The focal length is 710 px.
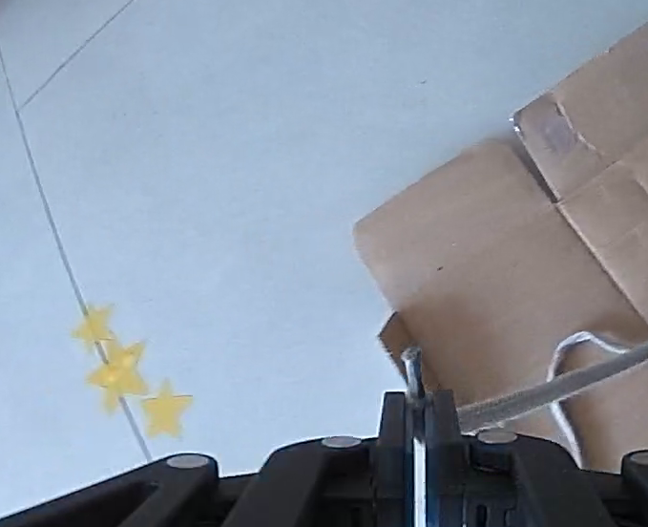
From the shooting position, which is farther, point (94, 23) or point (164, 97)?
point (94, 23)

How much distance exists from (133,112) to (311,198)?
25.0 centimetres

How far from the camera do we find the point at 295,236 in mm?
530

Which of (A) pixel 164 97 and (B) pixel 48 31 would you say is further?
(B) pixel 48 31

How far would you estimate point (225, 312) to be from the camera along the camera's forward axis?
0.532 metres

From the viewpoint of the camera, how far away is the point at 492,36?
1.712 ft

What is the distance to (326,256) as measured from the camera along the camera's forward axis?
1.679 feet

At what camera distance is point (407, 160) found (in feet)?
1.679

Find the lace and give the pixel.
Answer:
(638,350)

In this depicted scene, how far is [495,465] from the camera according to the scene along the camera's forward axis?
112 millimetres

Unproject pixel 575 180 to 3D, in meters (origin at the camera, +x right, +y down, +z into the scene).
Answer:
(0.163, -0.053, 0.439)

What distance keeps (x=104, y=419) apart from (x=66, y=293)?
136mm

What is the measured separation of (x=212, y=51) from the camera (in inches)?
26.02

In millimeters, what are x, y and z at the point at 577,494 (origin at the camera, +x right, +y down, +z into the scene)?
(33, 32, 88)

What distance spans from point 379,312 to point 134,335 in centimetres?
21.4

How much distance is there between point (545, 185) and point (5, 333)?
0.511m

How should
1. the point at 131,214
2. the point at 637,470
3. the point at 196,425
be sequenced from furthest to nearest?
1. the point at 131,214
2. the point at 196,425
3. the point at 637,470

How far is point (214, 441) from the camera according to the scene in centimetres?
49.5
